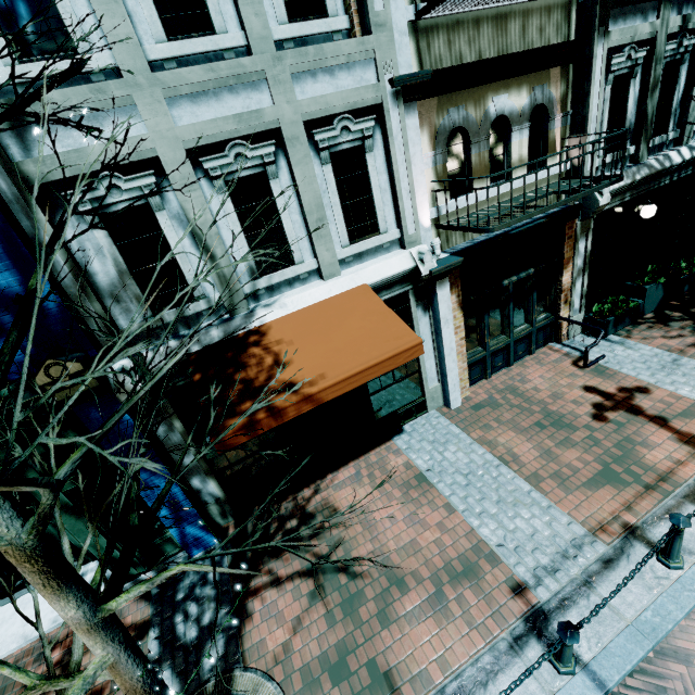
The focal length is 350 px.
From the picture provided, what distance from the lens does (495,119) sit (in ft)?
21.3

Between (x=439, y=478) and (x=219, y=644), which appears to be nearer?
(x=219, y=644)

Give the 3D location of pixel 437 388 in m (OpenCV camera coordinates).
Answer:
(2.00, 0.91, 7.77)

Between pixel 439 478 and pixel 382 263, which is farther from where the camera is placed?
pixel 439 478

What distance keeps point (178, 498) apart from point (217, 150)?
5303 millimetres

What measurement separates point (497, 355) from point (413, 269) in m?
3.67

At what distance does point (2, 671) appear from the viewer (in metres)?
2.46

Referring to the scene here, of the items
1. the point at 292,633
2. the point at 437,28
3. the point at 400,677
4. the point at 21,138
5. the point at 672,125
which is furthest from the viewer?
the point at 672,125

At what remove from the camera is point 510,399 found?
7.71 meters

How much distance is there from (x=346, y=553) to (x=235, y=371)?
3471 mm

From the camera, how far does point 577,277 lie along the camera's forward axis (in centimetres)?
834

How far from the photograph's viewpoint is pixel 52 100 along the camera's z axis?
3.71 meters

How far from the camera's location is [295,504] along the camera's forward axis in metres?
6.66

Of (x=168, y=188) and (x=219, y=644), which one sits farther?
(x=219, y=644)

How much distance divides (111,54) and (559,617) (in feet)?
28.3

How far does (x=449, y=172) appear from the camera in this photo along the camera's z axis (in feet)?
21.2

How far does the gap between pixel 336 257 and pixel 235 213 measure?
165 cm

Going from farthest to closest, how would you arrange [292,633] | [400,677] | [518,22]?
1. [518,22]
2. [292,633]
3. [400,677]

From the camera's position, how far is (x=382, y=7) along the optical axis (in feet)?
15.4

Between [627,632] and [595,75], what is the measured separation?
875 centimetres

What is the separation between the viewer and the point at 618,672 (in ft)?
12.3

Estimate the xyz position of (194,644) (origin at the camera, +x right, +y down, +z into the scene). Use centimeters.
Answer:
(-218, 425, 497)

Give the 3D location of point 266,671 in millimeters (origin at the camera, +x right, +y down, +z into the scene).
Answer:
(-1055, 4227, 4531)
